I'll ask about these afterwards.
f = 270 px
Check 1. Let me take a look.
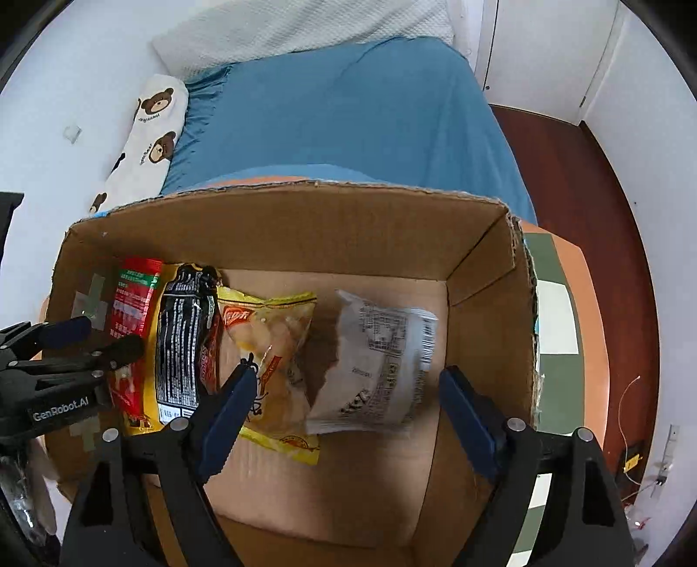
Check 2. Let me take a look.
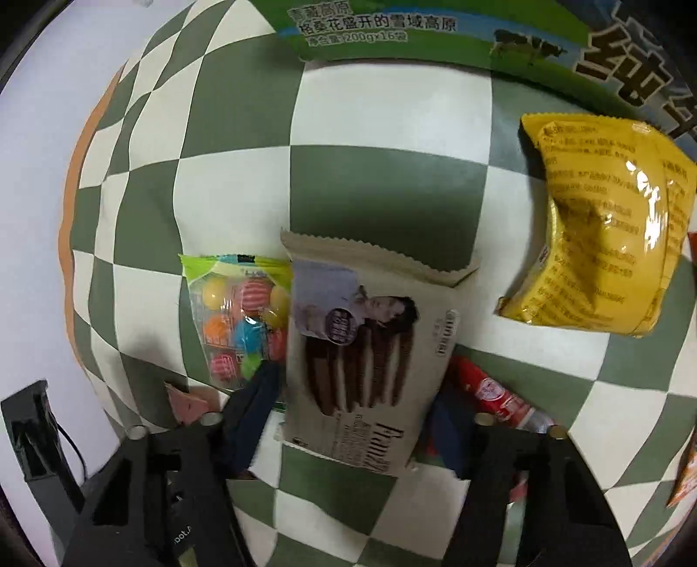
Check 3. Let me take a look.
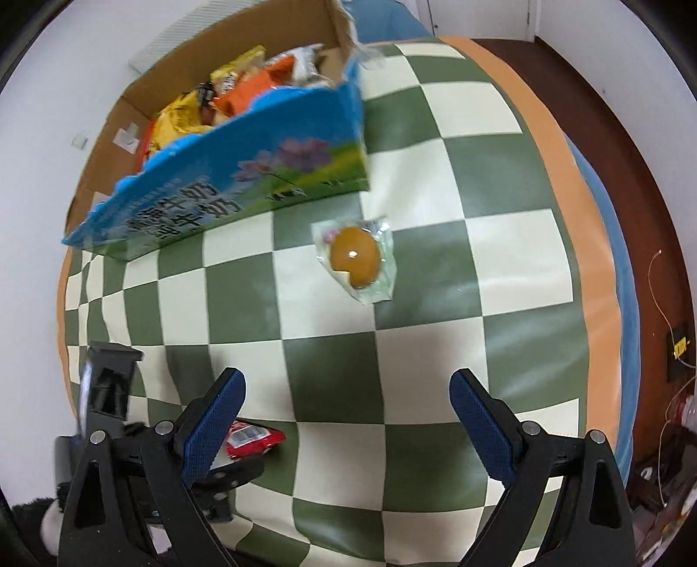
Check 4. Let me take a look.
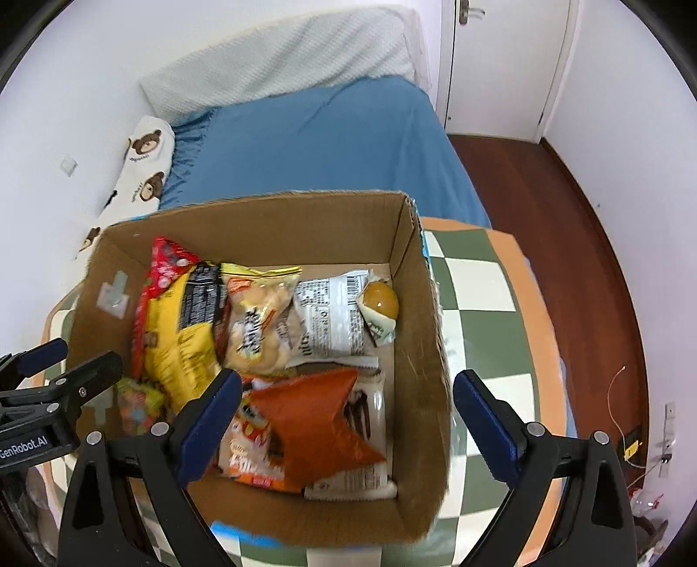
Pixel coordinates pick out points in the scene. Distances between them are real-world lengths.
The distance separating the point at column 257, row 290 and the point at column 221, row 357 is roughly 3.0in.
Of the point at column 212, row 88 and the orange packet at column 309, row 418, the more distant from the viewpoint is the point at column 212, row 88.
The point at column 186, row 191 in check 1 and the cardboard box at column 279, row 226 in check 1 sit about 2.2in from each other.
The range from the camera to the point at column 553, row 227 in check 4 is 46.8in.
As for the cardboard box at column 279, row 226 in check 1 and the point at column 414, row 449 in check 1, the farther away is the point at column 414, row 449 in check 1.
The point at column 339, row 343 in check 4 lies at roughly 8.8in from the camera.
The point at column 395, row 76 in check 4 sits 41.1in from the camera.
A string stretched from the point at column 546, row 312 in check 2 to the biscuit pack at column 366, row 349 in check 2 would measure 2.7in.
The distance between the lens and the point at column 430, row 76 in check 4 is 43.7in.
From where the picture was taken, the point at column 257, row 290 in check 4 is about 9.0in away.
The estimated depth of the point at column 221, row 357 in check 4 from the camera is 9.2in.
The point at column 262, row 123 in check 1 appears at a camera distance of 29.6in.
